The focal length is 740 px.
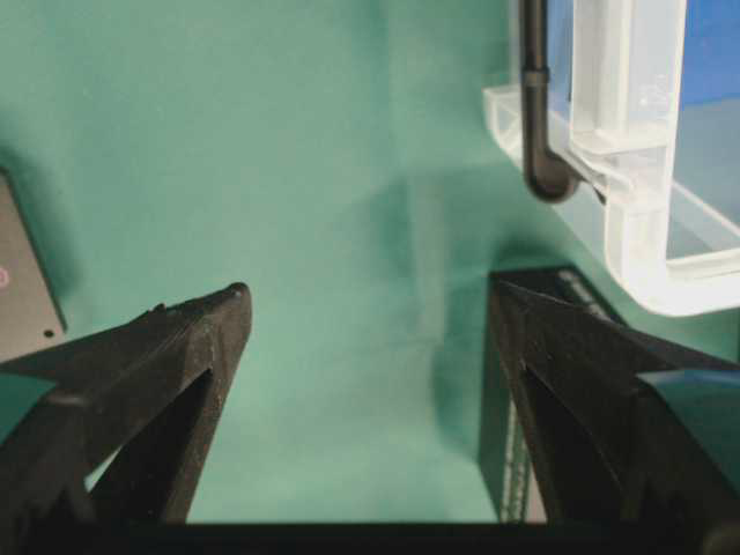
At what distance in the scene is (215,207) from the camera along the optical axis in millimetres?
366

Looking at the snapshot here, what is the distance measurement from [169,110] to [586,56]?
0.204 metres

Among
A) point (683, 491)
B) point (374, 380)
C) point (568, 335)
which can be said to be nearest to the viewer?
point (683, 491)

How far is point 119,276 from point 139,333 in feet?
0.872

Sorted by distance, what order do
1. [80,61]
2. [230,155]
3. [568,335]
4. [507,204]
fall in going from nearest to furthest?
[568,335] < [80,61] < [230,155] < [507,204]

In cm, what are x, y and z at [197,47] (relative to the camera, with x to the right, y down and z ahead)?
(-7.2, -10.1, 33.1)

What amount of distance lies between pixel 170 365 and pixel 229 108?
24.1 cm

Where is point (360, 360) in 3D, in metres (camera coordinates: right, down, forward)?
(0.002, 0.050, 0.422)

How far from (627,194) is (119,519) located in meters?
0.164

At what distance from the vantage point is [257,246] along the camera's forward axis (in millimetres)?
379

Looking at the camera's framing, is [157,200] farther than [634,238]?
Yes

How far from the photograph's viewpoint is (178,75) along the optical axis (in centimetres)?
33.5

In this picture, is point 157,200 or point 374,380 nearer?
point 157,200

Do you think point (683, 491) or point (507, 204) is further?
point (507, 204)

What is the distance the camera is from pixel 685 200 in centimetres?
28.1

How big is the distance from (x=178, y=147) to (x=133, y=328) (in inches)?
9.34

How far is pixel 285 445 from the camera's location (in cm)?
44.4

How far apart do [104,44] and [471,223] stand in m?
0.199

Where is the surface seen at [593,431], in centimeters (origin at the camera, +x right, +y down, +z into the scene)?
(3.5, 2.4, 11.0)

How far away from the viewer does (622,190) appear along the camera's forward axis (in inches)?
8.54

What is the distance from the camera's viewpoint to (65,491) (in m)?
0.091

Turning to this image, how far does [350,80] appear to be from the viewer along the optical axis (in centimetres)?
34.6

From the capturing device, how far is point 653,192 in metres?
0.215
